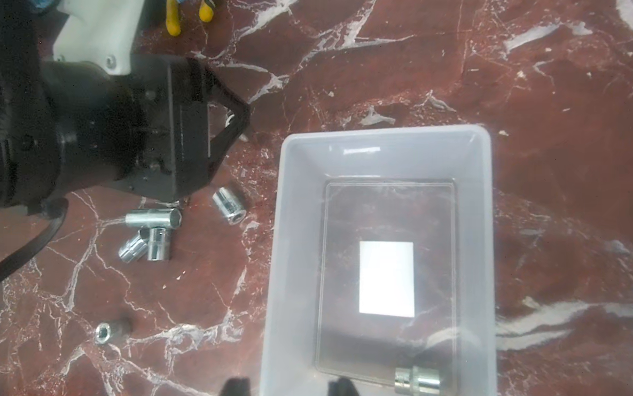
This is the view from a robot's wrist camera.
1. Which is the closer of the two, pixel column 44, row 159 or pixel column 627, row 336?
Pixel column 44, row 159.
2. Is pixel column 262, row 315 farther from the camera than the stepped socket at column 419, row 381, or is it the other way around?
Pixel column 262, row 315.
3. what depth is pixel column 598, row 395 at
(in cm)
Approximately 21.4 centimeters.
